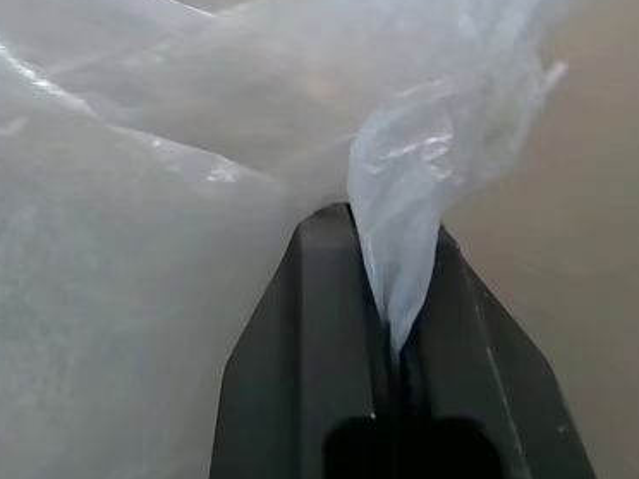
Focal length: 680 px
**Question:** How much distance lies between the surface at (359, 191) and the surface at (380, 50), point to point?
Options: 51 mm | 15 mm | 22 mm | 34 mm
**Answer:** 34 mm

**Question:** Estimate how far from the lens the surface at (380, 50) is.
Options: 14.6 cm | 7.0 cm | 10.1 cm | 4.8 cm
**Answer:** 10.1 cm

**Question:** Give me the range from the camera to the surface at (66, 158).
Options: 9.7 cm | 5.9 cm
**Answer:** 9.7 cm

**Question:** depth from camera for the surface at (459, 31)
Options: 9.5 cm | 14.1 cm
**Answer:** 9.5 cm

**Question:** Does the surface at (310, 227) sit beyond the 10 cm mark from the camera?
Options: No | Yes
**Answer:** No

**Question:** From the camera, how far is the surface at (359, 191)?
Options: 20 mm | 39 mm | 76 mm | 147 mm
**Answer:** 76 mm

